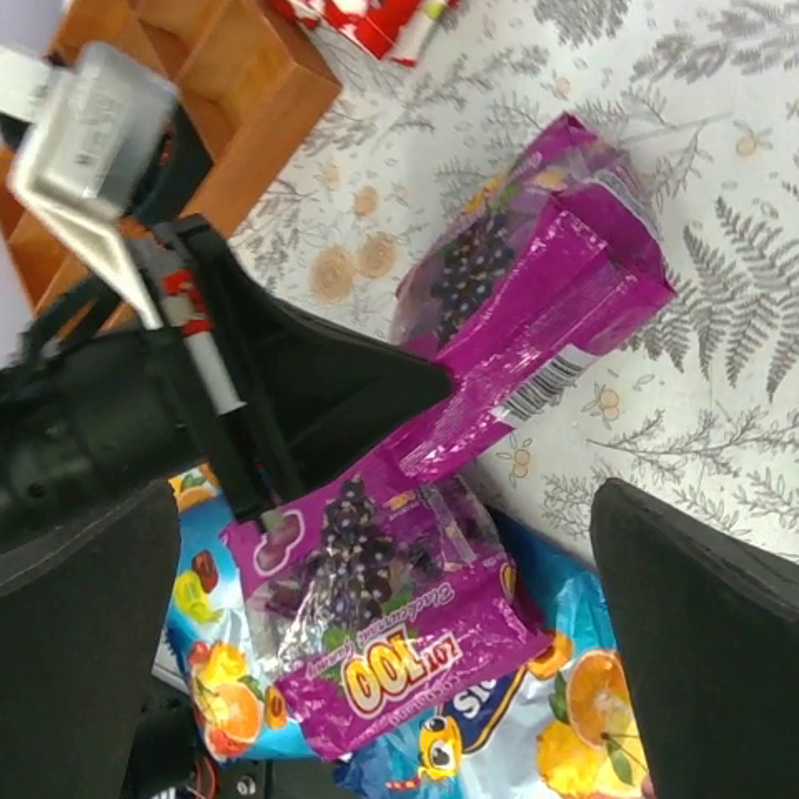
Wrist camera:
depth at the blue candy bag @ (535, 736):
0.371 meters
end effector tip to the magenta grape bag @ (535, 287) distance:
0.149 meters
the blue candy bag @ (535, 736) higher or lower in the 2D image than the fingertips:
lower
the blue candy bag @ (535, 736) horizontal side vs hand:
right
